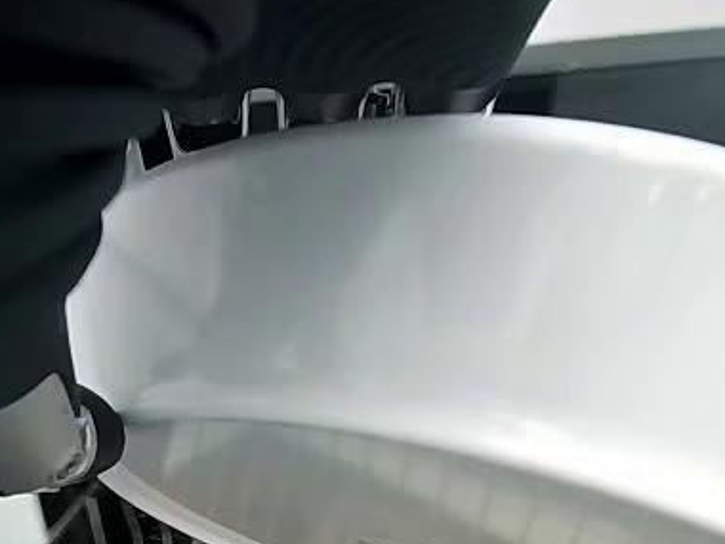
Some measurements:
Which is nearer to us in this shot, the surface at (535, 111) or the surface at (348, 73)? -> The surface at (348, 73)
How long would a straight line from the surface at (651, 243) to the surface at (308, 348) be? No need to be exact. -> About 2 inches
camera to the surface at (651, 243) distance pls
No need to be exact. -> About 3 inches
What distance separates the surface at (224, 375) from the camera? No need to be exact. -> About 4 inches
